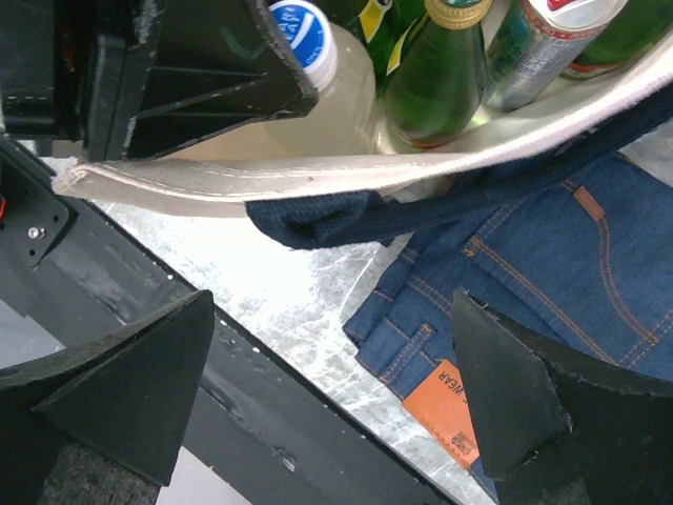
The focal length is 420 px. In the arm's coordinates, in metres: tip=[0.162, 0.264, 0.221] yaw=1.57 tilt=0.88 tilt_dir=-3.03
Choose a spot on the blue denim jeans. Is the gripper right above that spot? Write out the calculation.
Blue denim jeans: pixel (571, 260)
Going straight down, the gripper lands at: (373, 271)
Gap right in the image ~ 0.152 m
Gap up in the image ~ 0.011 m
Image right, in the arm's axes = (cos(yaw), sin(yaw)) = (cos(1.57), sin(1.57)) = (0.001, 1.000)
Image up, in the arm's axes = (-sin(yaw), cos(yaw)) = (-1.000, 0.001)
Move = gap right * image right + gap up * image up = 0.152 * (0.001, 1.000) + 0.011 * (-1.000, 0.001) = (-0.011, 0.152) m
Target = tip + move = (0.162, 0.264) + (-0.011, 0.152) = (0.151, 0.416) m
Distance to move = sqrt((-0.011)**2 + 0.152**2) = 0.152 m
Lined up (within 0.02 m)? 0.152 >= 0.02, so no
